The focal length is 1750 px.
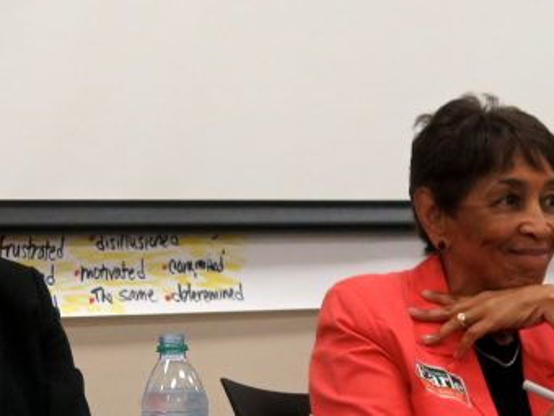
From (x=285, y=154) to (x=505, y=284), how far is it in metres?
0.99

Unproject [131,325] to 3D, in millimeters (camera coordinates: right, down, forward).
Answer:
(-295, 238, 3544)

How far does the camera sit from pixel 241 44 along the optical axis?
3.68 meters

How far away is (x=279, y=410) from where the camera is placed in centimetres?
303

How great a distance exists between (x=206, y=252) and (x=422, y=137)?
2.73 ft

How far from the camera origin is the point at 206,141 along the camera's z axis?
3610 mm

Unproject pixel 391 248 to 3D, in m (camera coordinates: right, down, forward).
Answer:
(0.25, 0.09, 3.81)

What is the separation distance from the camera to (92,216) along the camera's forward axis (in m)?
3.42

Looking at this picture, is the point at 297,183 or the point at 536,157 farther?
the point at 297,183

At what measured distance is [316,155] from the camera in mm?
3755

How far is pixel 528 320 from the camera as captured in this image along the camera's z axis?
278 cm

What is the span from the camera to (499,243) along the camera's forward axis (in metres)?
2.78

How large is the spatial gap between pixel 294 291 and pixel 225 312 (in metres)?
0.16

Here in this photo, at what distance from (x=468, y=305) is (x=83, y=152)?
40.1 inches

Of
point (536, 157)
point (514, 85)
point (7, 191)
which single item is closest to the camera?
point (536, 157)

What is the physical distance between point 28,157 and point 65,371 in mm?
862

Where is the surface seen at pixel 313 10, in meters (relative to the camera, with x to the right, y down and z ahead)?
(0.08, -0.42, 3.79)

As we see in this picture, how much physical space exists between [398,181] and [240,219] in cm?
43

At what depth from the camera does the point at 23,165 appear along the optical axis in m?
3.37

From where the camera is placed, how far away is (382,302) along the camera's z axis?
9.00 feet

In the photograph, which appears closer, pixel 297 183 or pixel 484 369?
pixel 484 369

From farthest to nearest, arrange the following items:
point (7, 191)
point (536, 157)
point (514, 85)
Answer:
point (514, 85) > point (7, 191) > point (536, 157)

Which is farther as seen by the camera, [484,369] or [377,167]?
[377,167]
